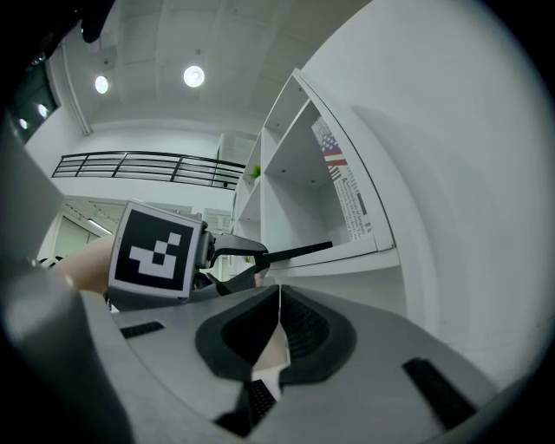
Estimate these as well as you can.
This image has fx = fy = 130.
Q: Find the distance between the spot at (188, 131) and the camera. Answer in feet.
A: ~10.0 feet.
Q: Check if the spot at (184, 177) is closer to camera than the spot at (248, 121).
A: Yep.
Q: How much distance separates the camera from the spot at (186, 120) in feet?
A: ~9.1 feet.
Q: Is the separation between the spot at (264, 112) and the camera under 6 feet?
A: Nope.
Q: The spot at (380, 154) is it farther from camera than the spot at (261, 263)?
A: Nope.
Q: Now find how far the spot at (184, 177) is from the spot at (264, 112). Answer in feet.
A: ~11.1 feet.
